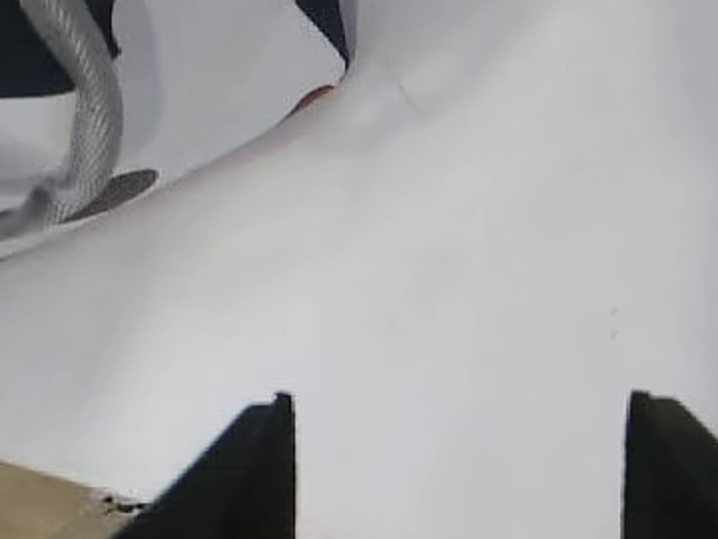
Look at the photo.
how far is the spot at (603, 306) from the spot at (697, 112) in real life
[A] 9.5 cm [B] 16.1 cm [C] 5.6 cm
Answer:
[A]
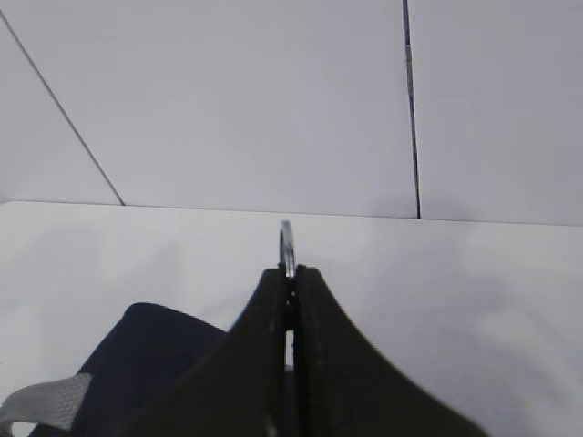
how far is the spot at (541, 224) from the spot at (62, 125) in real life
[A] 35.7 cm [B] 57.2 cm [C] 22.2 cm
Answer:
[B]
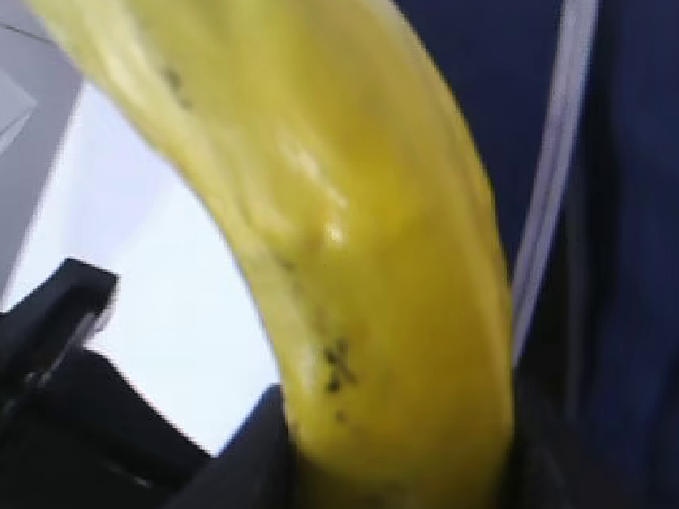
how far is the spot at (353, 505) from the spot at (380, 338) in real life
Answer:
2.1 cm.
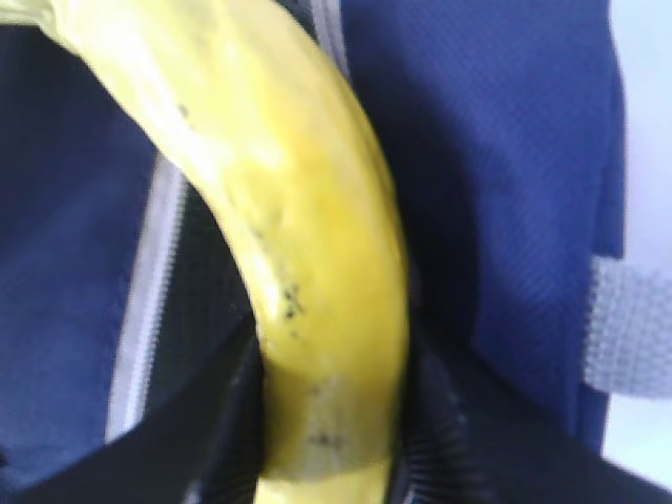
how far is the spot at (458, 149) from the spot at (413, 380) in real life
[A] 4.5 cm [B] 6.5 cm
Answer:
[A]
